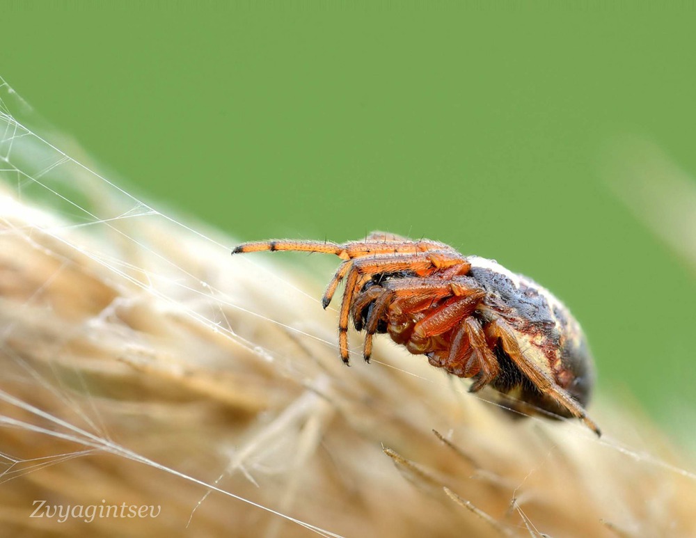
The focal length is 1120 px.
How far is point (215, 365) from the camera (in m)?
0.03
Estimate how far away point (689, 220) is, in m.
0.03
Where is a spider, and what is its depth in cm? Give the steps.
Position in the image: (460, 318)
Opposite edges: (246, 243), (591, 379)
Apparent size = sqrt((591 - 246)^2 + (379 - 243)^2) = 371 px
True size ≈ 1.1 cm
Depth = focal length * true size / apparent size = 1120 * 1.1 / 371 = 3.3 cm
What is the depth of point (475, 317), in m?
0.03
